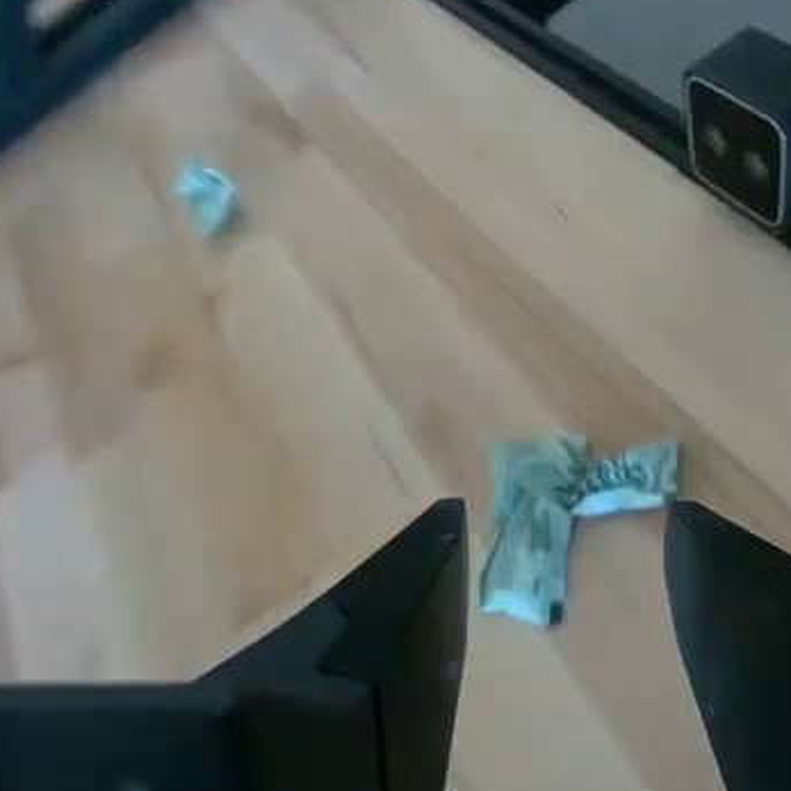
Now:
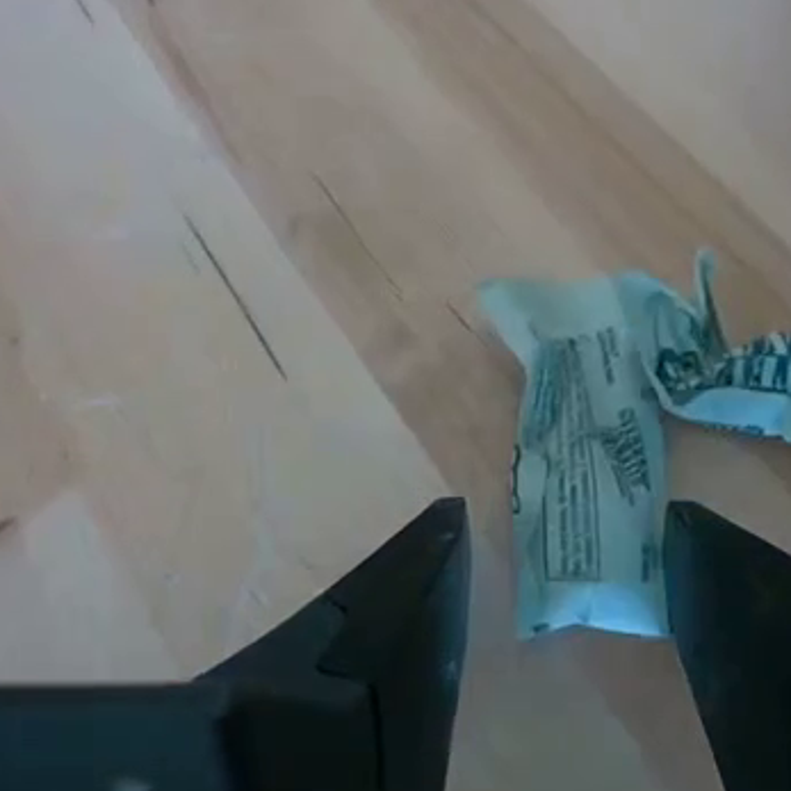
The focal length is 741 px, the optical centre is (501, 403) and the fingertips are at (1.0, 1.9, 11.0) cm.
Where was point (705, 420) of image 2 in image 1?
[590, 504]
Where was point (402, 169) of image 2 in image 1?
[463, 389]
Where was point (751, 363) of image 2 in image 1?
[601, 477]
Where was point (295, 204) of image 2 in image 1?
[416, 418]
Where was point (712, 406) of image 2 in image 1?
[589, 505]
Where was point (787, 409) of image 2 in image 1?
[628, 493]
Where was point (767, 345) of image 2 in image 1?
[602, 465]
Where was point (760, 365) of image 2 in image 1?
[607, 476]
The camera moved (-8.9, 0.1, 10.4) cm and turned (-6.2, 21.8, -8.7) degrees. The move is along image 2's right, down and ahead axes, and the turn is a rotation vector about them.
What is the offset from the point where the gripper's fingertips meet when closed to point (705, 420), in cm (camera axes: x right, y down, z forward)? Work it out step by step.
Match in image 1: (590, 504)
Lens distortion: small
Without the rotation = (590, 504) rotated by (6.2, -21.8, 8.7) degrees = (294, 415)
Disparity in x = 294 - 705 = -411 px
Pixels from centre = 294 - 501 = -207 px
Depth = (focal length × move right - pixels from centre × move ahead) / disparity = (741 × (-8.9) - (-207) × 10.4) / (-411) = (-6594.9 - (-2152.8)) / (-411) = -4442.1 / (-411) = 10.8 cm
Right of the camera = (x - centre x) × depth / focal length = (705 - 501) × 10.8 / 741 = 3.0 cm
Down from the camera = (y - centre y) × depth / focal length = (420 - 403) × 10.8 / 741 = 0.2 cm
From the fingertips = (right, down, depth) - fingertips = (3.0, 0.2, 10.8) - (1.0, 1.9, 11.0) = (2.0, -1.7, -0.2) cm
Between the fingers? maybe
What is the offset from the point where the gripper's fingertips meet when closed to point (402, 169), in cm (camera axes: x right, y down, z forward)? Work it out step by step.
Match in image 1: (463, 389)
Lens distortion: small
Without the rotation = (463, 389) rotated by (6.2, -21.8, 8.7) degrees = (168, 273)
Disparity in x = 168 - 402 = -234 px
Pixels from centre = 168 - 501 = -333 px
Depth = (focal length × move right - pixels from centre × move ahead) / disparity = (741 × (-8.9) - (-333) × 10.4) / (-234) = (-6594.9 - (-3463.2)) / (-234) = -3131.7 / (-234) = 13.4 cm
Right of the camera = (x - centre x) × depth / focal length = (402 - 501) × 13.4 / 741 = -1.8 cm
Down from the camera = (y - centre y) × depth / focal length = (169 - 403) × 13.4 / 741 = -4.2 cm
From the fingertips = (right, down, depth) - fingertips = (-1.8, -4.2, 13.4) - (1.0, 1.9, 11.0) = (-2.8, -6.1, 2.4) cm
Between the fingers? no
